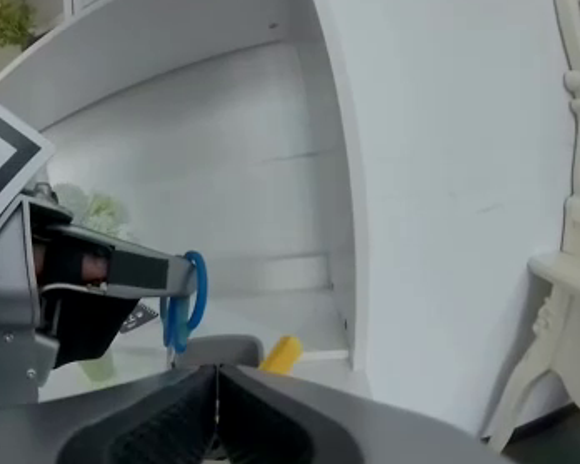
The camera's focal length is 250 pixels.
(1) What is the Euclidean distance between the scissors @ (185,292) and point (145,289)? Give it in cm.
Solution: 3.4
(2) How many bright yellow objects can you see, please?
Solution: There is one bright yellow object.
(3) Tell me the distance between the camera and the scissors @ (185,292). Give it in cm.
Solution: 15.9
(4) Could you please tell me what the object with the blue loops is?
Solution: Scissors with blue handles
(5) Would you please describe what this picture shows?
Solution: A gripper is holding a blue-handled item near a grey container with a yellow object by it, in front of white shelving, with some greenery on the left and carved cream-coloured furniture on the right.
(6) How far is the holder @ (214,353) from me, looking through this camera? Give it in cm.
Solution: 23.9
